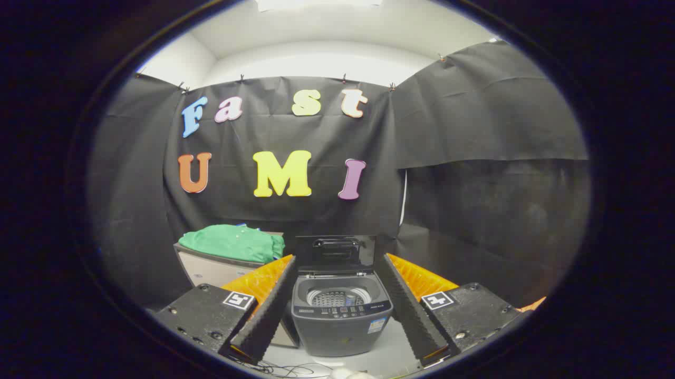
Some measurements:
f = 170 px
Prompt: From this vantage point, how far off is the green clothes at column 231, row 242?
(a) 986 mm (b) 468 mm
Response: b

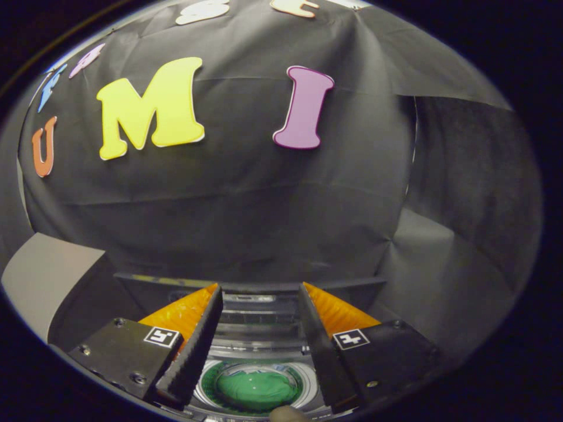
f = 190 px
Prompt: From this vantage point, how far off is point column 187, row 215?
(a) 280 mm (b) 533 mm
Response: b

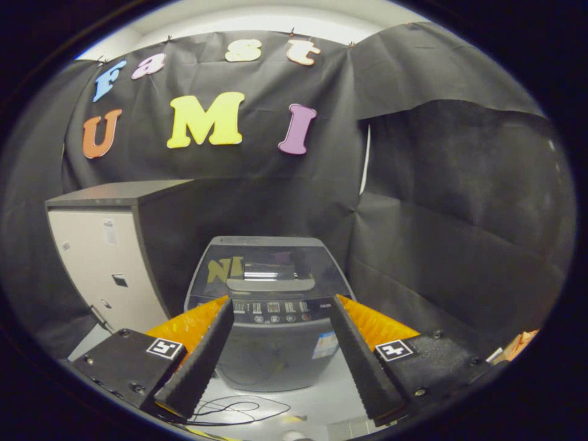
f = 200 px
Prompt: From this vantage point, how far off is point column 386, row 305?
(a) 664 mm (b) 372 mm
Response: a

